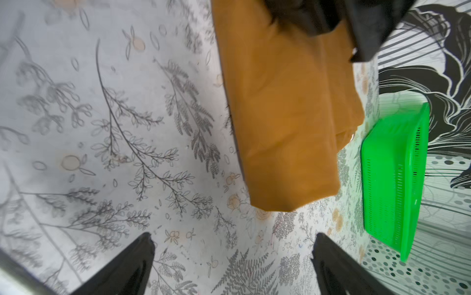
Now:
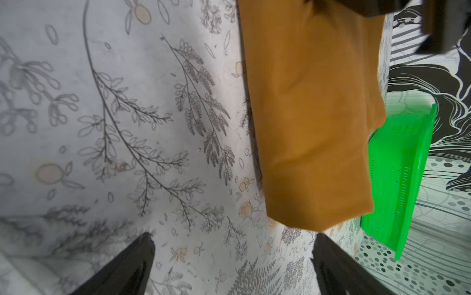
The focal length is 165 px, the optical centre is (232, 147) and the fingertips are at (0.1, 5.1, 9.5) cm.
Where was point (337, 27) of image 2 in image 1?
[297, 43]
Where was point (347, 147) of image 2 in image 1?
[308, 139]
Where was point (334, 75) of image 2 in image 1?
[296, 80]
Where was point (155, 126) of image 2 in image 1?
[150, 128]
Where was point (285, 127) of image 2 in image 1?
[255, 124]
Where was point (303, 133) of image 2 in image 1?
[272, 129]
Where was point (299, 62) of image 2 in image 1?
[265, 71]
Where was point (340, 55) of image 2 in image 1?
[301, 64]
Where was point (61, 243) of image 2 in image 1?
[78, 217]
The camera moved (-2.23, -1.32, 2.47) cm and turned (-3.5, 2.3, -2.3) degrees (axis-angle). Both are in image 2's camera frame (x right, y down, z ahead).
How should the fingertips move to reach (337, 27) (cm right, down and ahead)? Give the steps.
Match in image 1: (297, 43)
Lens distortion: small
Without the rotation = (297, 43) rotated by (3.5, -2.3, 2.3) degrees = (296, 33)
Parallax in x = 296 - 337 = -41 px
Pixels from centre = 296 - 232 = 64 px
Depth = (focal length · move right - pixels from centre · move ahead) / parallax = (165 · (-2.23) - 64 · 2.47) / (-41) = (-367.95 - 158.08) / (-41) = -526.03 / (-41) = 12.8 cm
Right of the camera ≈ 8.2 cm
Down from the camera ≈ -8.6 cm
From the fingertips = (right, down, depth) - fingertips = (8.2, -8.6, 12.8) - (0.1, 5.1, 9.5) = (8.1, -13.7, 3.3) cm
Between the fingers? no
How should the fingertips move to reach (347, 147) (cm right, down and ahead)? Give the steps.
Match in image 1: (308, 139)
Lens distortion: small
Without the rotation = (308, 139) rotated by (3.5, -2.3, 2.3) degrees = (301, 132)
Parallax in x = 301 - 347 = -46 px
Pixels from centre = 301 - 232 = 69 px
Depth = (focal length · move right - pixels from centre · move ahead) / parallax = (165 · (-2.23) - 69 · 2.47) / (-46) = (-367.95 - 170.43) / (-46) = -538.38 / (-46) = 11.7 cm
Right of the camera = (x - centre x) · depth / focal length = (347 - 232) · 11.7 / 165 = 8.2 cm
Down from the camera = (y - centre y) · depth / focal length = (147 - 147) · 11.7 / 165 = 0.0 cm
From the fingertips = (right, down, depth) - fingertips = (8.2, 0.0, 11.7) - (0.1, 5.1, 9.5) = (8.1, -5.1, 2.2) cm
Between the fingers? no
